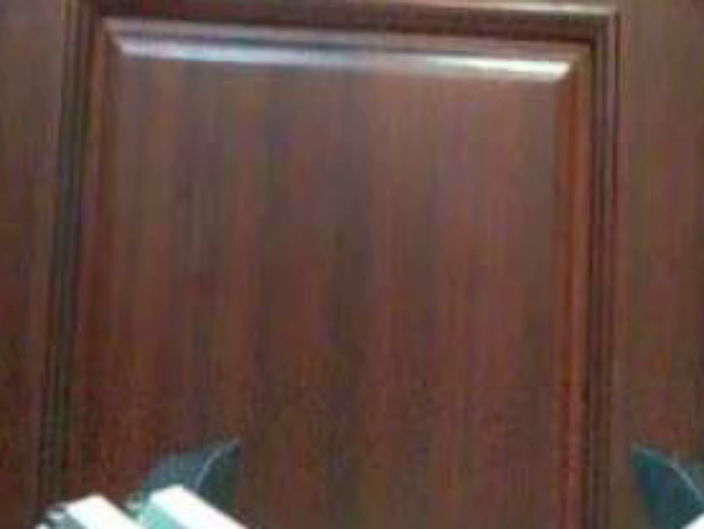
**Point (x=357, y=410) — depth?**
It's roughly 670 mm from the lens.

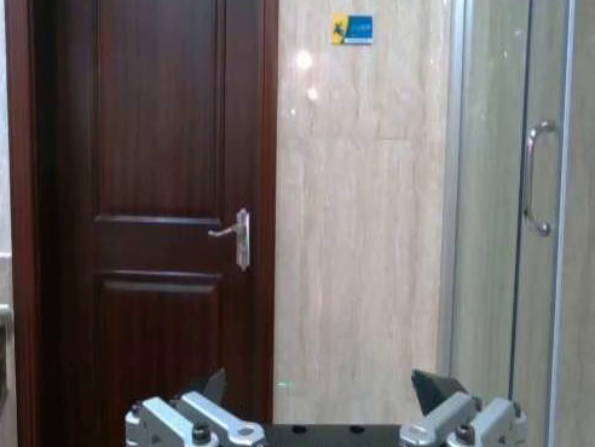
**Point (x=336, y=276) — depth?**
It's roughly 1191 mm from the lens.

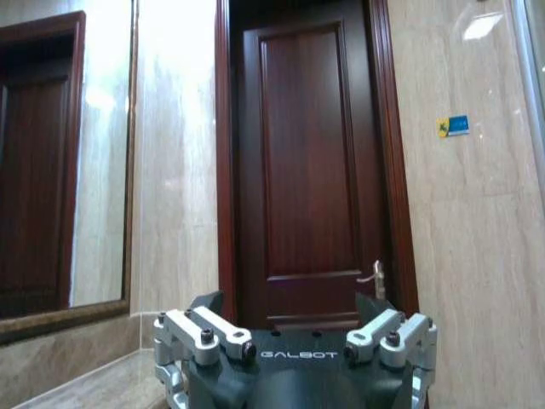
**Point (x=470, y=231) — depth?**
It's roughly 1119 mm from the lens.

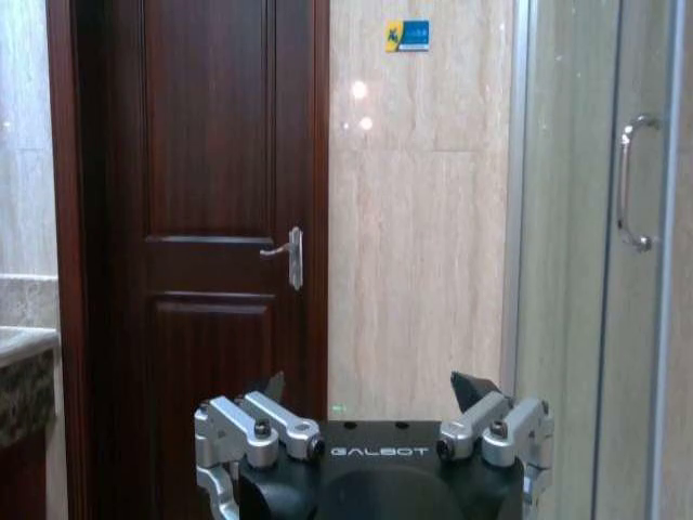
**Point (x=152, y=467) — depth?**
It's roughly 1198 mm from the lens.

